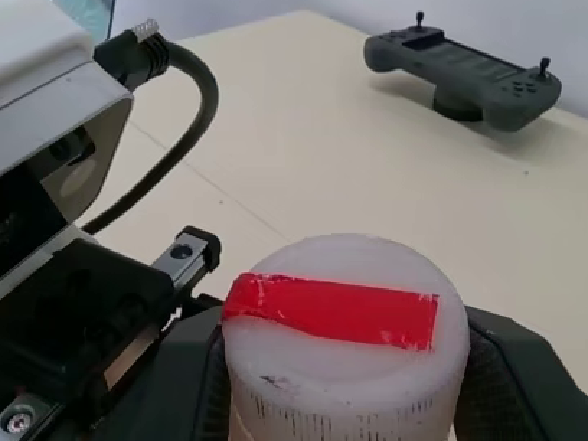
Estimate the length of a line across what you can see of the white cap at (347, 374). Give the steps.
Actual span ≈ 3.3 cm
Opposite edges: (232, 382), (464, 367)
Apparent span = √((464 - 232)² + (382 - 367)²) = 232 px
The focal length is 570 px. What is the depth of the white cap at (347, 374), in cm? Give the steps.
Depth = focal length × actual span / apparent span = 570 × 3.3 / 232 = 8.1 cm
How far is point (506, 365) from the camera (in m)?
0.073
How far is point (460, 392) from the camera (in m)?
0.089
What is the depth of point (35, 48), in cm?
9.7
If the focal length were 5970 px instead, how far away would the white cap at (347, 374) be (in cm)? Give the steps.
Depth = focal length × actual span / apparent span = 5970 × 3.3 / 232 = 84.9 cm
